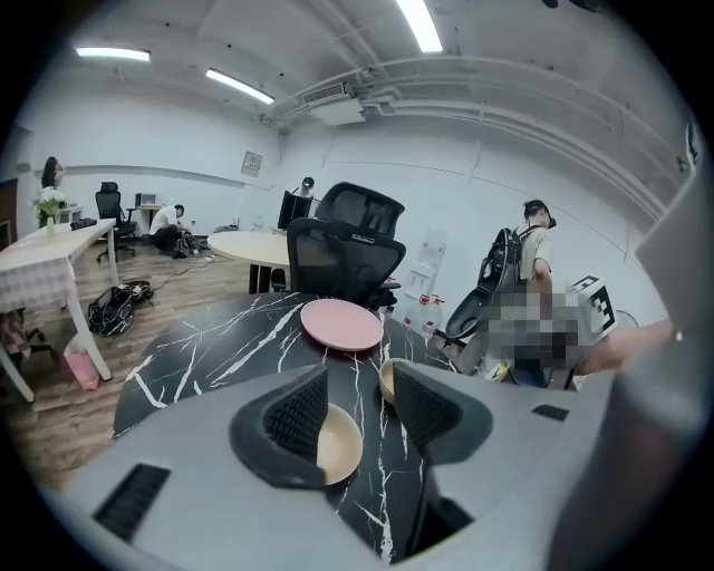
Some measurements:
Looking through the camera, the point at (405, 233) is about 218.9 centimetres away.
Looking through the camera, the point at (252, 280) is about 135.7 centimetres away.
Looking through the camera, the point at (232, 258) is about 74.6 centimetres away.
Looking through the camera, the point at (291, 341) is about 38.5 centimetres away.
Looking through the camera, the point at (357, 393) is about 30.3 centimetres away.
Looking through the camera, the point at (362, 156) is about 239.9 centimetres away.
